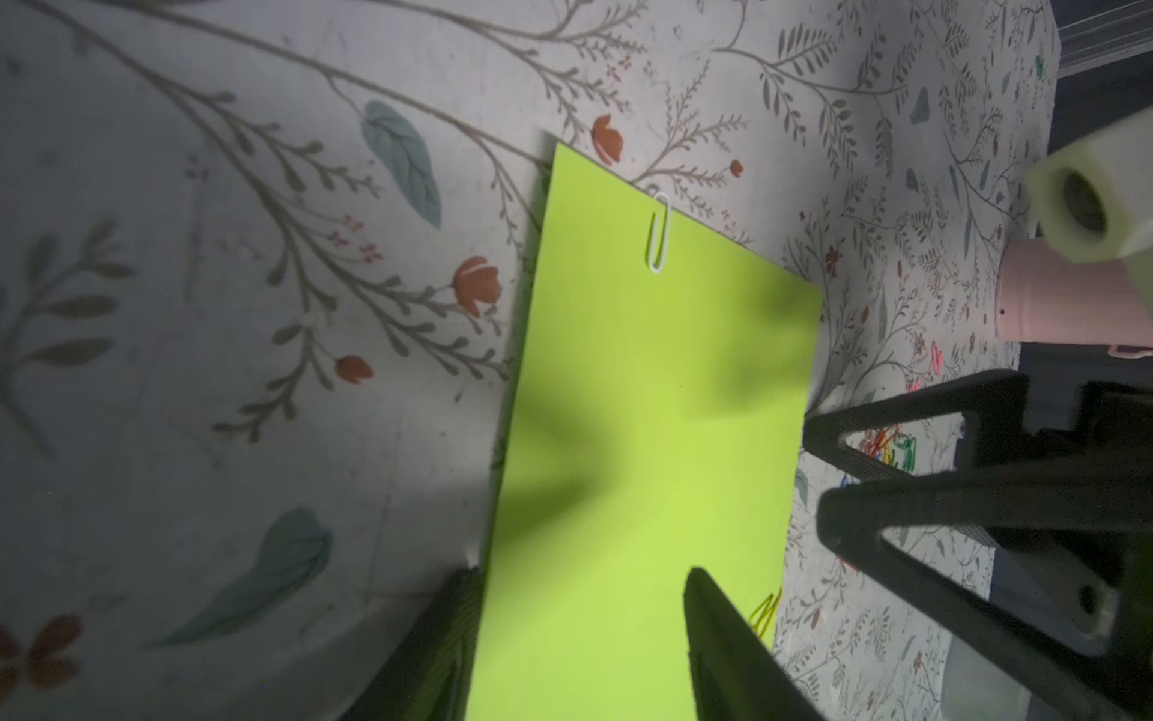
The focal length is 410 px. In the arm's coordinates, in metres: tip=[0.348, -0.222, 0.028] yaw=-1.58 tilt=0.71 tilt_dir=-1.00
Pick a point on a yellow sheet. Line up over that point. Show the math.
Yellow sheet: at (662, 386)
Going straight down, the gripper lands at: (541, 556)
Offset right in the picture ≈ 0.044 m
Offset up in the picture ≈ 0.039 m
Picture right, in the arm's axes = (cos(yaw), sin(yaw)) = (cos(-1.58), sin(-1.58)) = (-0.009, -1.000)
Picture up, in the arm's axes = (-sin(yaw), cos(yaw)) = (1.000, -0.009)
Move = offset right * picture right + offset up * picture up = 0.044 * (-0.009, -1.000) + 0.039 * (1.000, -0.009) = (0.039, -0.044) m
Goal = tip + move = (0.348, -0.222) + (0.039, -0.044) = (0.387, -0.266) m
Distance to move = sqrt(0.039^2 + (-0.044)^2) = 0.059 m
Lined up before moving (within 0.02 m)? 0.059 >= 0.02, so no
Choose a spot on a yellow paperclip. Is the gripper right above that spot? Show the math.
Yellow paperclip: at (762, 617)
Going straight down, the gripper lands at: (541, 556)
Offset right in the picture ≈ 0.111 m
Offset up in the picture ≈ -0.063 m
Picture right, in the arm's axes = (cos(yaw), sin(yaw)) = (cos(-1.58), sin(-1.58)) = (-0.009, -1.000)
Picture up, in the arm's axes = (-sin(yaw), cos(yaw)) = (1.000, -0.009)
Move = offset right * picture right + offset up * picture up = 0.111 * (-0.009, -1.000) + (-0.063) * (1.000, -0.009) = (-0.064, -0.110) m
Goal = tip + move = (0.348, -0.222) + (-0.064, -0.110) = (0.284, -0.332) m
Distance to move = sqrt((-0.064)^2 + (-0.110)^2) = 0.127 m
Lined up (within 0.02 m)? 0.127 >= 0.02, so no
